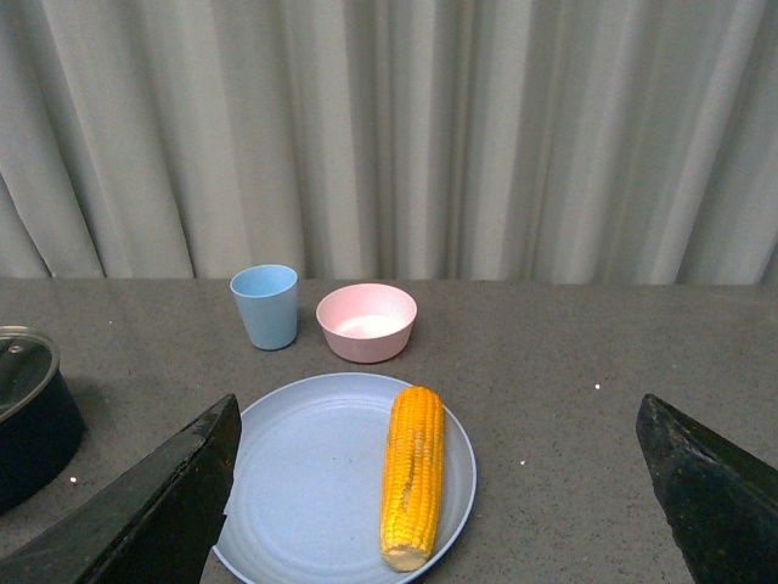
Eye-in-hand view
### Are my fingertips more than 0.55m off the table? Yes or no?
No.

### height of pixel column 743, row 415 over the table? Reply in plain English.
It's 0.000m up.

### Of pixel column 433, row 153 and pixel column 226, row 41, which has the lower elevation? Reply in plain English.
It's pixel column 433, row 153.

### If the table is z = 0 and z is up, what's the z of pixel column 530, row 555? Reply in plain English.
Its height is 0.000m.

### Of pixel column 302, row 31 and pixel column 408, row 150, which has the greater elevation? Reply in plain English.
It's pixel column 302, row 31.

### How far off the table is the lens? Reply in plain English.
The camera is at 0.348m.

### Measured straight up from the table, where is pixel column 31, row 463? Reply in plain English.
It's 0.024m up.

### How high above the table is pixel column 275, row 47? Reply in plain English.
It's 0.325m up.

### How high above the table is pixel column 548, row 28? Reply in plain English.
It's 0.342m up.

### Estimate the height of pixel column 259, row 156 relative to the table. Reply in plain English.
Its height is 0.194m.

